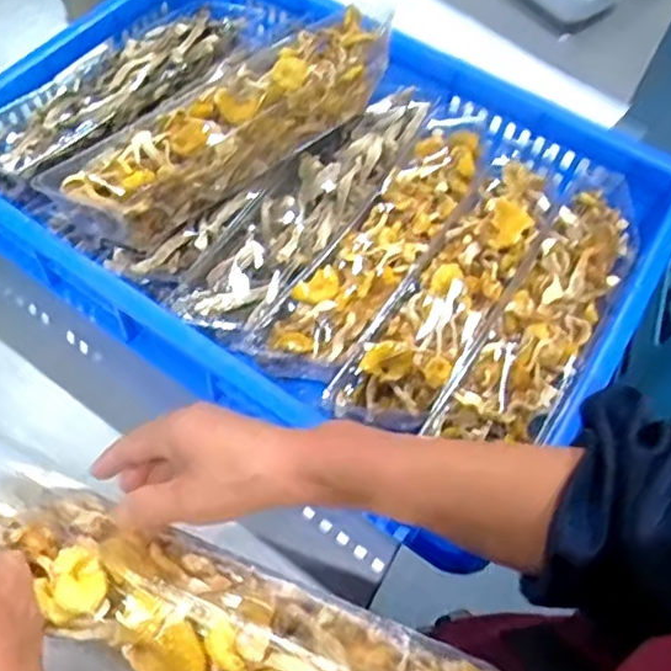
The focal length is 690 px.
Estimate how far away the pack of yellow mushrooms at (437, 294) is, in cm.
60.1
